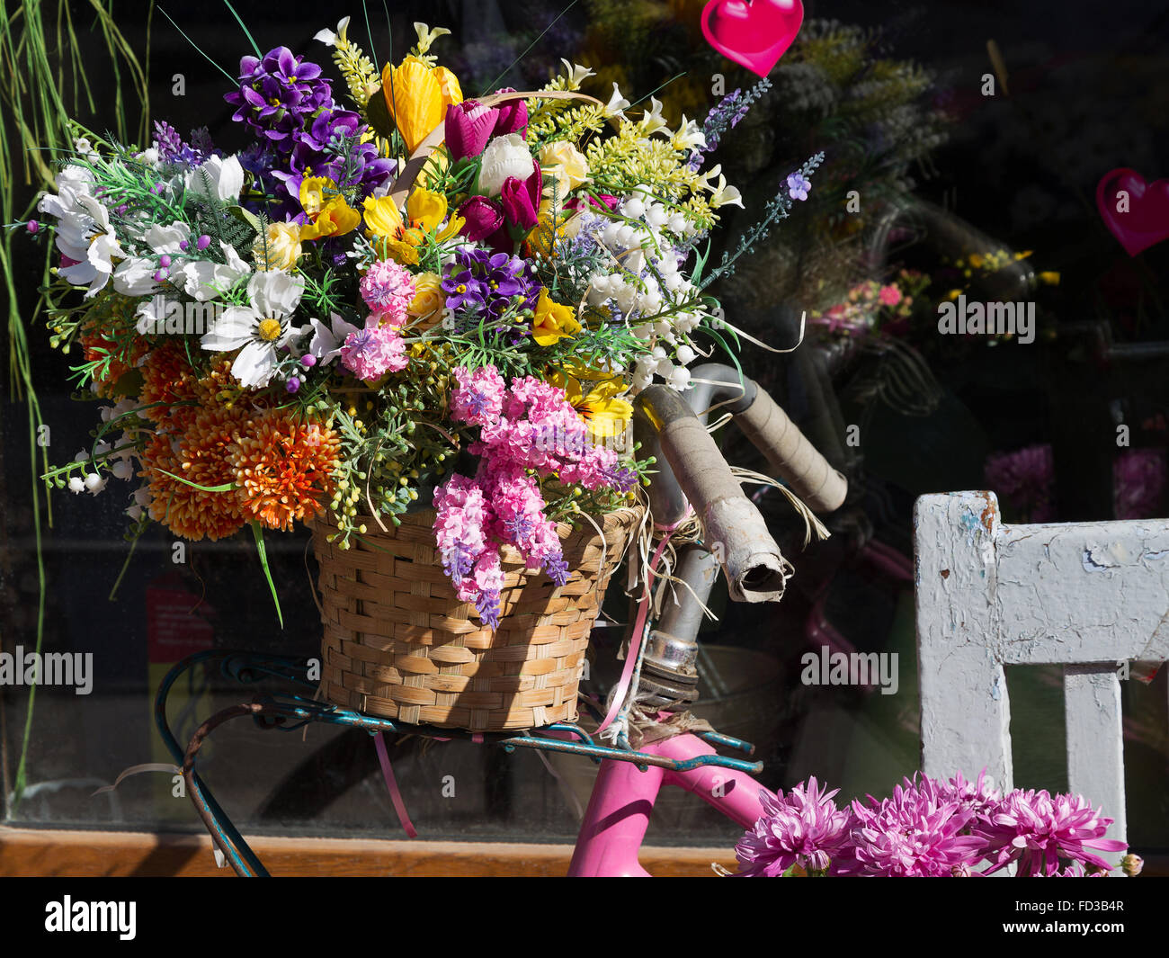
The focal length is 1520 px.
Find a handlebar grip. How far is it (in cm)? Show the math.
Pixel: (713, 496)
Opposite edges: (650, 386), (776, 602)
Span in the image = √((776 - 650)² + (602 - 386)²) = 250 px
Real span ≈ 16.7 cm
Distance from the camera = focal length · real span / span in the image = 1520 · 16.7 / 250 = 101.5 cm
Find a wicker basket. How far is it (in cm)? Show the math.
Pixel: (442, 639)
Opposite edges: (325, 634), (592, 625)
Span in the image = √((592 - 325)² + (634 - 625)²) = 267 px
Real span ≈ 18.2 cm
Distance from the camera = focal length · real span / span in the image = 1520 · 18.2 / 267 = 103.6 cm
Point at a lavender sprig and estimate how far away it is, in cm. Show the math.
Pixel: (770, 217)
Opposite edges: (705, 288), (823, 153)
Span in the image = √((823 - 705)² + (288 - 153)²) = 179 px
Real span ≈ 12.7 cm
Distance from the camera = focal length · real span / span in the image = 1520 · 12.7 / 179 = 107.8 cm
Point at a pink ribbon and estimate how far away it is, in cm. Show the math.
Pixel: (638, 628)
Opposite edges: (604, 729), (686, 506)
Span in the image = √((686 - 604)² + (729 - 506)²) = 238 px
Real span ≈ 17.9 cm
Distance from the camera = focal length · real span / span in the image = 1520 · 17.9 / 238 = 114.3 cm
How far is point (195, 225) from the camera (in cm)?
98.5
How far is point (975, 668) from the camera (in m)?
1.02
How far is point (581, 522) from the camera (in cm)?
103.8
